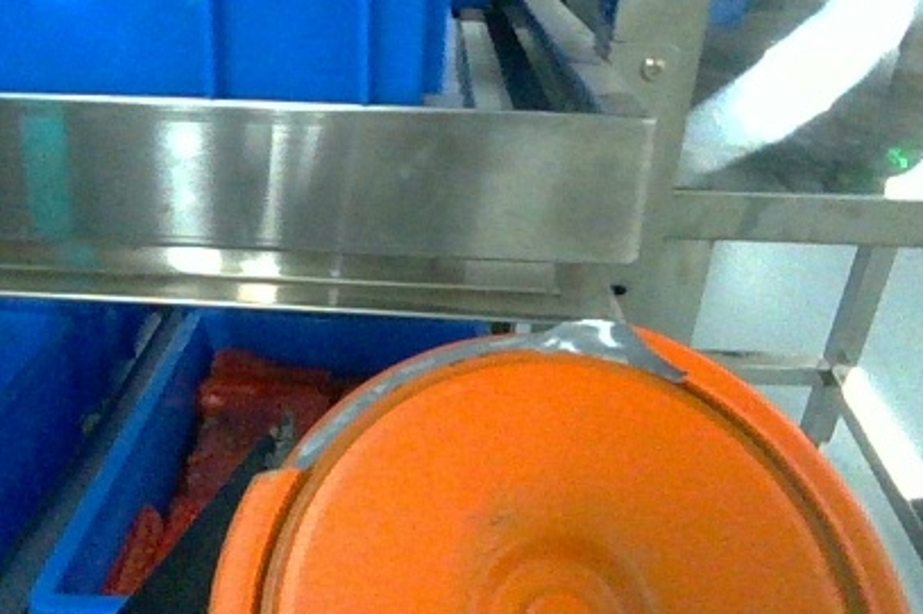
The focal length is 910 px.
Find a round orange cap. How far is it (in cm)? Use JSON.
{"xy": [570, 592], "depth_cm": 6.4}
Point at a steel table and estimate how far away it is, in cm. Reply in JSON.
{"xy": [905, 141], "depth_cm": 72.3}
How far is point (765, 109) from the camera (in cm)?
77.1
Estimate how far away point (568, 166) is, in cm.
39.7
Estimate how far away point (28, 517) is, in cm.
95.3
